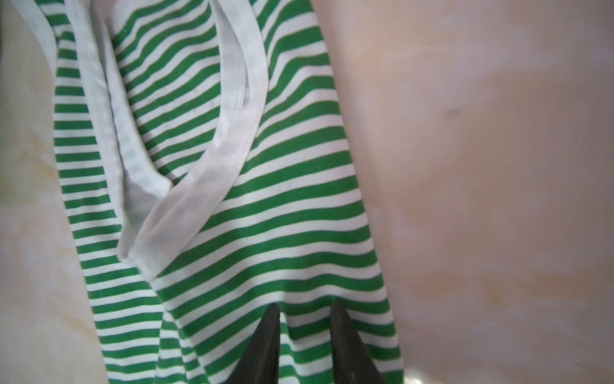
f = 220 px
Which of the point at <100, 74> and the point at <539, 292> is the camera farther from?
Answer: the point at <100, 74>
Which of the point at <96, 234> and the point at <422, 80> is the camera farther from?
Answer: the point at <96, 234>
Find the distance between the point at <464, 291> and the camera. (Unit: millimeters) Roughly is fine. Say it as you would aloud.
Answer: seventy-five millimetres
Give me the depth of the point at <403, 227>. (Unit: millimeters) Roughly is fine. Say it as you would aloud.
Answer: seventy-nine millimetres
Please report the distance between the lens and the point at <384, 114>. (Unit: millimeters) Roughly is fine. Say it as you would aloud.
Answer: seventy-eight millimetres
